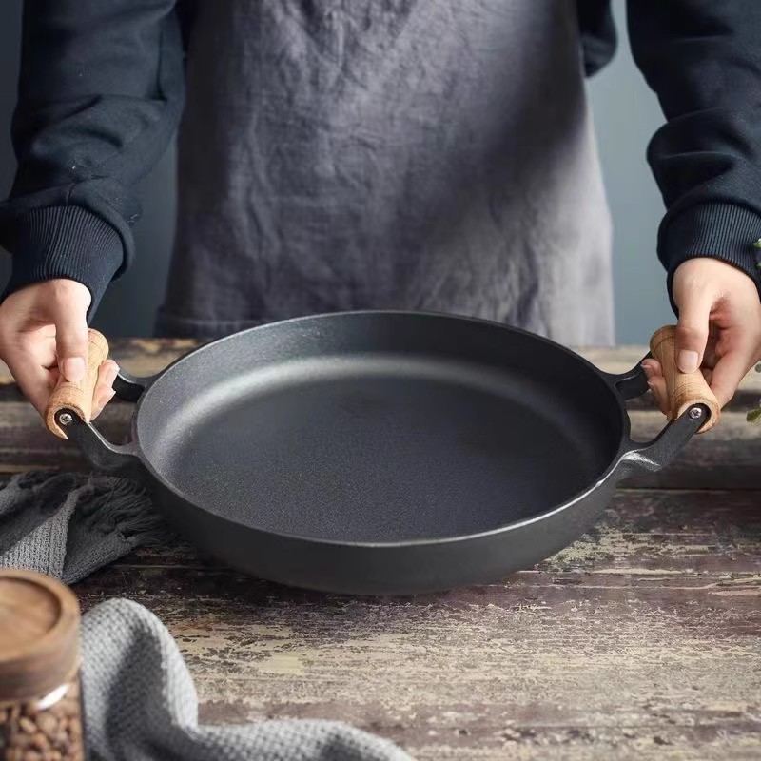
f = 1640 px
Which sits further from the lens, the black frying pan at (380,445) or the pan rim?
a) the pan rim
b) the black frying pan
b)
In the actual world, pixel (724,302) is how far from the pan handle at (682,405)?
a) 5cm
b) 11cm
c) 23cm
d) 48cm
b)
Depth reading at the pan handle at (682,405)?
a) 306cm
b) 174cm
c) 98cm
c)
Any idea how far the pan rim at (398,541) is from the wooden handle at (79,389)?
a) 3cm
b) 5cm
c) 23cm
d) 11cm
c)
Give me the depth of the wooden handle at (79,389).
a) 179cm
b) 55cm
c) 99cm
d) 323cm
c)
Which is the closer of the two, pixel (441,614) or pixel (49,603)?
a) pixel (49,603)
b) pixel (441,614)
a)
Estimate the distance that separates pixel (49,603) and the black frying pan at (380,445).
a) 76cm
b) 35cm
b)
